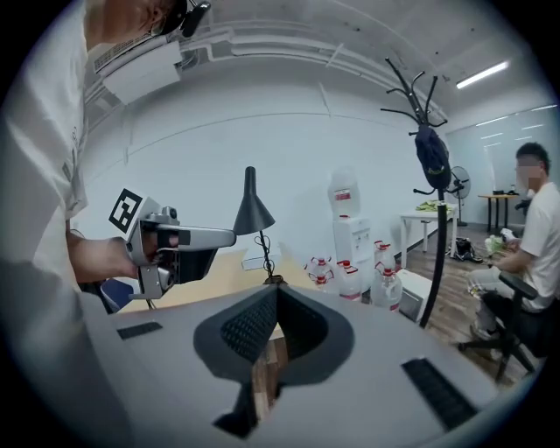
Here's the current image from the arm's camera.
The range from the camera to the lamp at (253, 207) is 41.3 centimeters.
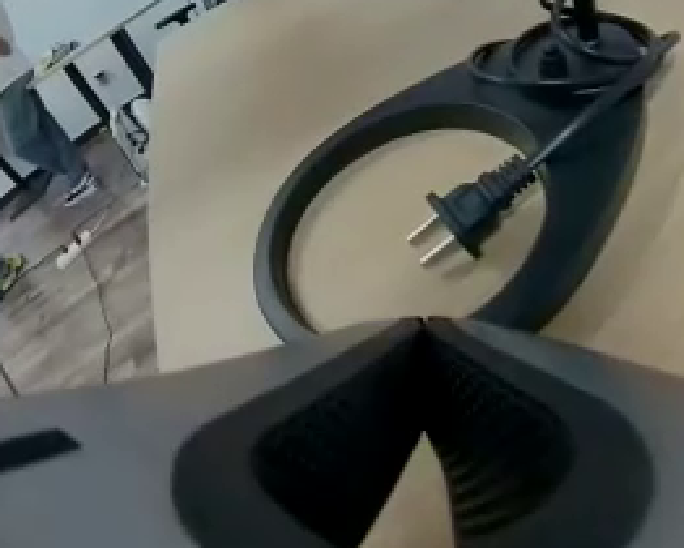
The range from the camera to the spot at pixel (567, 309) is 11.9 centimeters.
